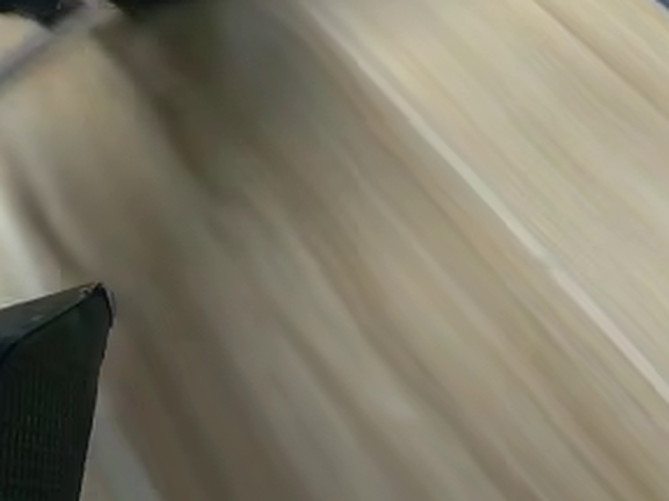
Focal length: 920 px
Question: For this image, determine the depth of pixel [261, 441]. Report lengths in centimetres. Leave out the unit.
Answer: 28.4

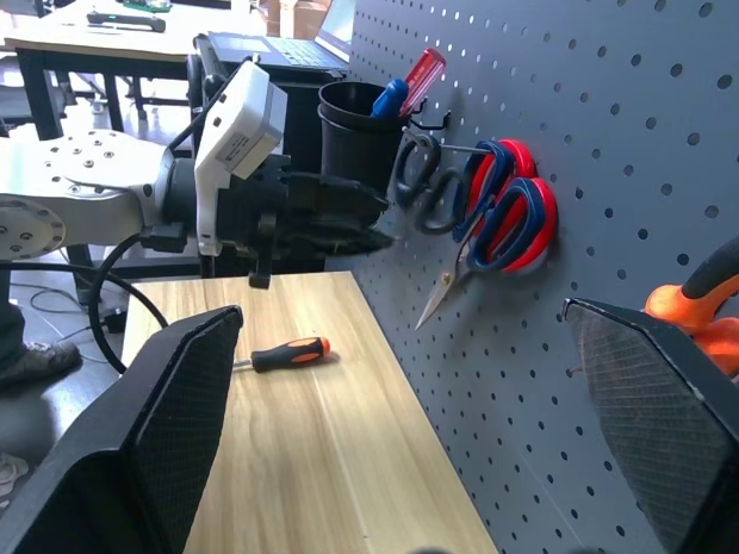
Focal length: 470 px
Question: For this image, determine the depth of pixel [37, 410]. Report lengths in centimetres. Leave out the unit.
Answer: 112.3

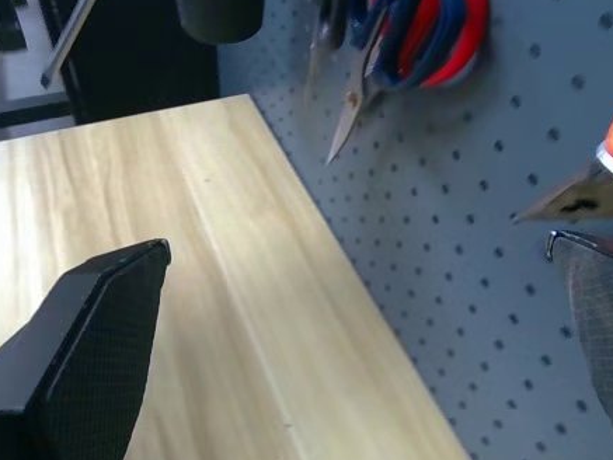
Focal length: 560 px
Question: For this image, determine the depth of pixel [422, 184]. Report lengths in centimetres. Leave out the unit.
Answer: 31.7

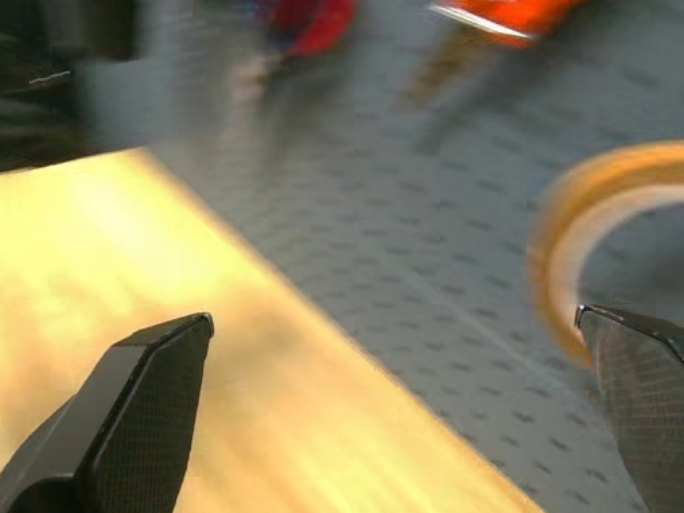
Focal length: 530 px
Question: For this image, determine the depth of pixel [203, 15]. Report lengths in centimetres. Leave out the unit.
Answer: 41.1

